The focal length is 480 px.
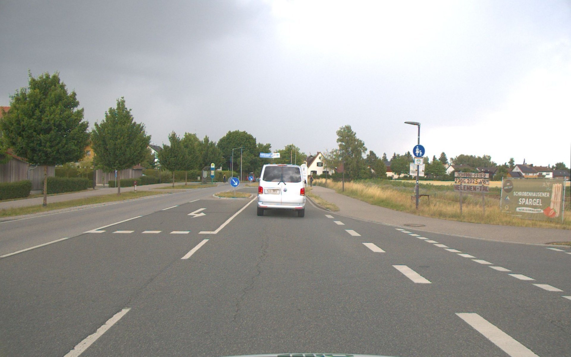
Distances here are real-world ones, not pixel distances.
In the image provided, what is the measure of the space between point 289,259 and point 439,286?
9.86 ft

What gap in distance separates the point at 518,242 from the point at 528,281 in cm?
631

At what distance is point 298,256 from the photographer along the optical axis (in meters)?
9.22

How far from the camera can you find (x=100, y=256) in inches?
354

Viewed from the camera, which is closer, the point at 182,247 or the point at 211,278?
the point at 211,278

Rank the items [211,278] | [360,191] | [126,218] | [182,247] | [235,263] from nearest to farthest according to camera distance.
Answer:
1. [211,278]
2. [235,263]
3. [182,247]
4. [126,218]
5. [360,191]

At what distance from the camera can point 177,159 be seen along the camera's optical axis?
57.3 m

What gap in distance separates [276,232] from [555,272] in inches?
272

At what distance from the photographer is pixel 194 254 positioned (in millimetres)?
9268

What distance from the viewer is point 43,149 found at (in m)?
25.6

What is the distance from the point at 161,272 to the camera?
7.53 meters

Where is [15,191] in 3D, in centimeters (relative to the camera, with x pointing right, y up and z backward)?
(-1949, -107, -3405)

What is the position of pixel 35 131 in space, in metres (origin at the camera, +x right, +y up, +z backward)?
(-13.58, 2.27, -25.64)

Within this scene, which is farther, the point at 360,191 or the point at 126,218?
the point at 360,191

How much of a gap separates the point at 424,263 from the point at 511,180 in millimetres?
16679

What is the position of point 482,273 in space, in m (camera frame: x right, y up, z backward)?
(3.16, -1.53, -7.90)

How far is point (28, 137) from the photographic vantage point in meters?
26.4

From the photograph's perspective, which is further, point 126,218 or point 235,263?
point 126,218

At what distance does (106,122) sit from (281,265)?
114ft

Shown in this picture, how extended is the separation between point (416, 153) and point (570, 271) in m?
14.6

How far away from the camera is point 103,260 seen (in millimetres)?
8596

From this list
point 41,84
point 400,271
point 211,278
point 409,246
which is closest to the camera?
point 211,278

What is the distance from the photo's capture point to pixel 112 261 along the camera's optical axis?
8.41 meters
